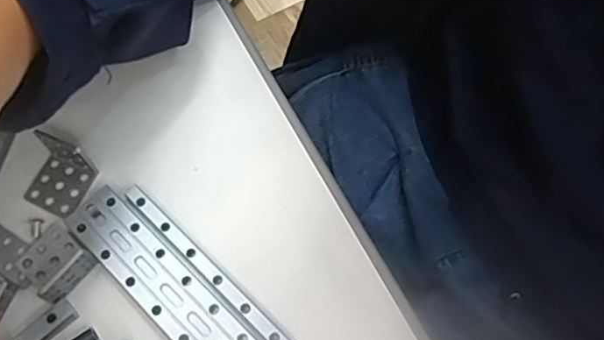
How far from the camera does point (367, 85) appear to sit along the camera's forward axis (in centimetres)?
46.4

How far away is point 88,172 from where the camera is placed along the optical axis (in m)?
0.264

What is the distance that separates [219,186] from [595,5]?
0.549ft

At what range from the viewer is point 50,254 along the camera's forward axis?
24.7 centimetres

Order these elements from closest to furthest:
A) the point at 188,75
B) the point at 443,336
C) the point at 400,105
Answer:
1. the point at 188,75
2. the point at 443,336
3. the point at 400,105

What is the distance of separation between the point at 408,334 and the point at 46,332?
0.468 ft

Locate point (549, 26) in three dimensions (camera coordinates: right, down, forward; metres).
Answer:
(0.103, -0.060, 0.262)

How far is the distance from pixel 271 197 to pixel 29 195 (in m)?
0.107

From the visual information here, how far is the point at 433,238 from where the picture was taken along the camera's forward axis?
402mm

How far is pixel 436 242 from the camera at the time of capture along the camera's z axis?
15.78 inches

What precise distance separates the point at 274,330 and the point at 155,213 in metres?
0.070

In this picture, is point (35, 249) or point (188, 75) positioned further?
point (188, 75)

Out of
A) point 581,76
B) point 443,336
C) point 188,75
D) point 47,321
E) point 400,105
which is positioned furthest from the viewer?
point 400,105

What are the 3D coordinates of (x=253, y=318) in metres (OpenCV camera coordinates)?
(-0.019, 0.058, 0.235)

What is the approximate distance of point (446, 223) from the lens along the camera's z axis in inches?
16.01

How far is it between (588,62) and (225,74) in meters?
0.157

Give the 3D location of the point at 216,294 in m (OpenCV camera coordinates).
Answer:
(-0.034, 0.049, 0.237)

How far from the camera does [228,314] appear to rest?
0.767 ft

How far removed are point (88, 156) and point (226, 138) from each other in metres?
0.063

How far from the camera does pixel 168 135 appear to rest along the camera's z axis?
27.4 centimetres

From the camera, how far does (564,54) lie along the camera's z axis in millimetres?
260

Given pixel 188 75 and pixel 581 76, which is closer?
pixel 581 76

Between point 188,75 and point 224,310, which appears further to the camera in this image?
point 188,75
